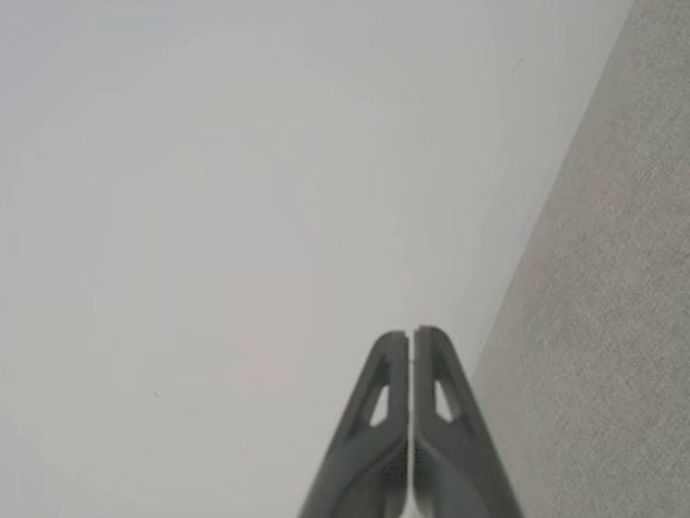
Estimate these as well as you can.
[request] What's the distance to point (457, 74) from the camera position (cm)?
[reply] 55.6 cm.
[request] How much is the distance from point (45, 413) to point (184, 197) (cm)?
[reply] 32.5 cm.
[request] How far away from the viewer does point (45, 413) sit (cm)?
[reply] 71.2 cm.
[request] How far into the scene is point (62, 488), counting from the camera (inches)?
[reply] 30.0 in.
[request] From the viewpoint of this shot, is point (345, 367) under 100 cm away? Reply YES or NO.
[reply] YES.
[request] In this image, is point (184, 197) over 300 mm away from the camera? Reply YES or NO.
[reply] YES.
